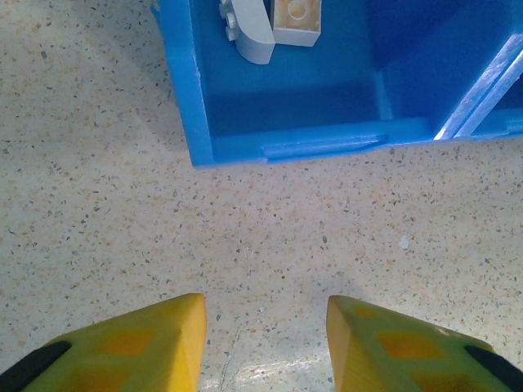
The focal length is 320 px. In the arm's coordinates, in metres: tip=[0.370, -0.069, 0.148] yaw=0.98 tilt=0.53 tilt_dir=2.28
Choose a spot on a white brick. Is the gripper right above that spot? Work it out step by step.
White brick: pixel (249, 29)
Spot straight below the gripper: (238, 251)
Error right in the picture ≈ 0.005 m
Error up in the picture ≈ 0.142 m
Picture right, in the arm's axes = (cos(yaw), sin(yaw)) = (cos(0.98), sin(0.98)) = (0.557, 0.830)
Picture up, in the arm's axes = (-sin(yaw), cos(yaw)) = (-0.830, 0.557)
Move = error right × picture right + error up × picture up = 0.005 × (0.557, 0.830) + 0.142 × (-0.830, 0.557) = (-0.115, 0.083) m
Target = tip + move = (0.370, -0.069) + (-0.115, 0.083) = (0.255, 0.014) m
Length of the move = √((-0.115)² + 0.083²) = 0.142 m
Lined up (within 0.02 m)? 0.142 ≥ 0.02, so no
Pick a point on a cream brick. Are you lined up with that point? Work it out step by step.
Cream brick: pixel (298, 20)
Spot straight below the gripper: (238, 251)
Error right in the picture ≈ 0.038 m
Error up in the picture ≈ 0.154 m
Picture right, in the arm's axes = (cos(yaw), sin(yaw)) = (cos(0.98), sin(0.98)) = (0.557, 0.830)
Picture up, in the arm's axes = (-sin(yaw), cos(yaw)) = (-0.830, 0.557)
Move = error right × picture right + error up × picture up = 0.038 × (0.557, 0.830) + 0.154 × (-0.830, 0.557) = (-0.107, 0.117) m
Target = tip + move = (0.370, -0.069) + (-0.107, 0.117) = (0.263, 0.048) m
Length of the move = √((-0.107)² + 0.117²) = 0.159 m
Lined up (within 0.02 m)? 0.159 ≥ 0.02, so no
